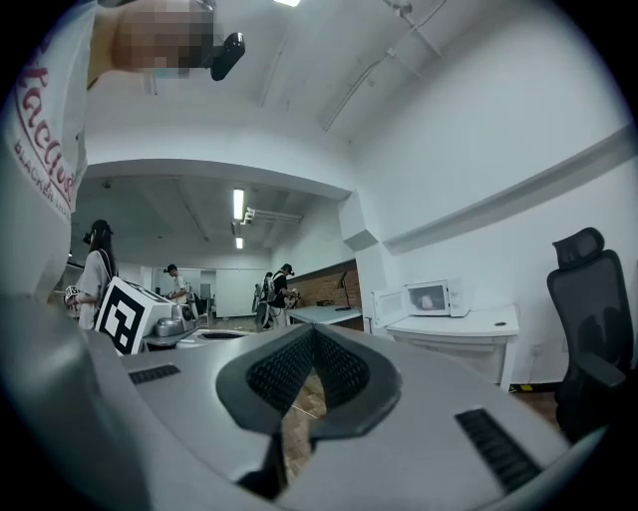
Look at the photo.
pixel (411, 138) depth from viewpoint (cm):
118.0
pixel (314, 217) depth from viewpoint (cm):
322.5
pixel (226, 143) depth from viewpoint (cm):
115.0
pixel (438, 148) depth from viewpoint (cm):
95.6
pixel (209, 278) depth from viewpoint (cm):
554.3
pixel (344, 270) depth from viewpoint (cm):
244.1
